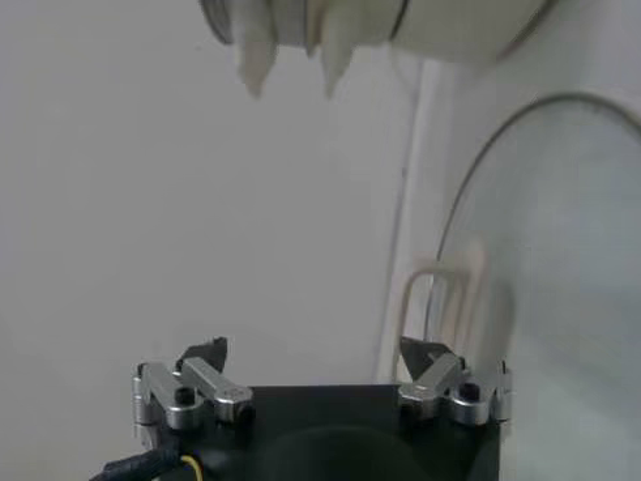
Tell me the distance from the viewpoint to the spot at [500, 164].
298 millimetres
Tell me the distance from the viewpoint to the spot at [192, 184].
620 millimetres
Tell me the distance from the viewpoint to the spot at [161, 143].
616 millimetres
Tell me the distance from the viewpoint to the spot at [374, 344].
636 millimetres
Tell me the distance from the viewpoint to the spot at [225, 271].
630 millimetres
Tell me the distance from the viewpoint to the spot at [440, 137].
468 millimetres
